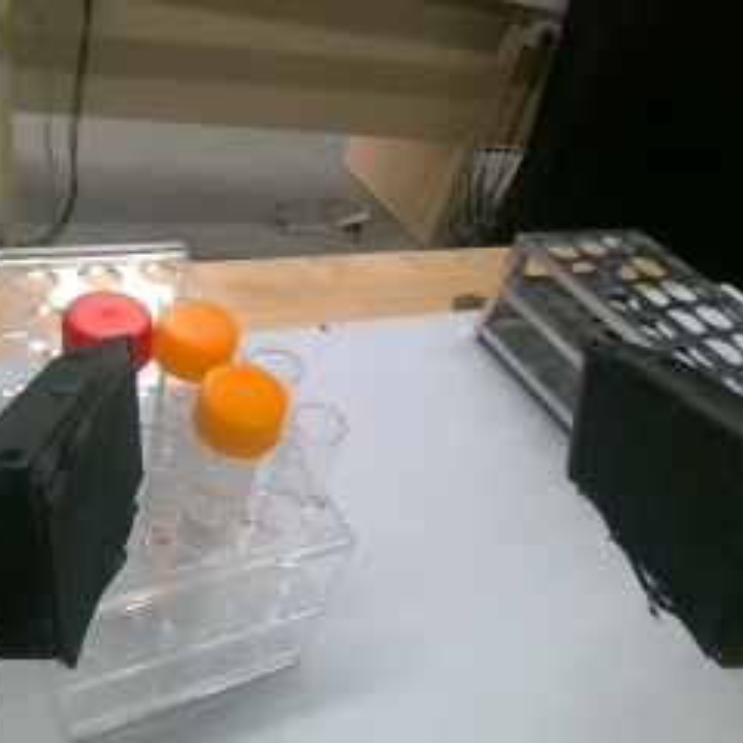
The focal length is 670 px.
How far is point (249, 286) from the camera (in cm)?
44.2
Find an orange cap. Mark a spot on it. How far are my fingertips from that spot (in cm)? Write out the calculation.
Where the fingertips would meet: pixel (344, 416), depth ~ 11.4 cm
Orange cap: pixel (239, 410), depth ~ 14.7 cm
Ahead = object depth - fingertip depth = 14.7 - 11.4 = 3.3 cm
Right of the fingertips ~ -2.0 cm
Down from the fingertips ~ 0.1 cm
Total distance = sqrt(ahead**2 + right**2 + down**2) = sqrt(3.3**2 + (-2.0)**2 + 0.1**2) = 3.9 cm
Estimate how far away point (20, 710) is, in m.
0.20
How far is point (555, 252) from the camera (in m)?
0.36
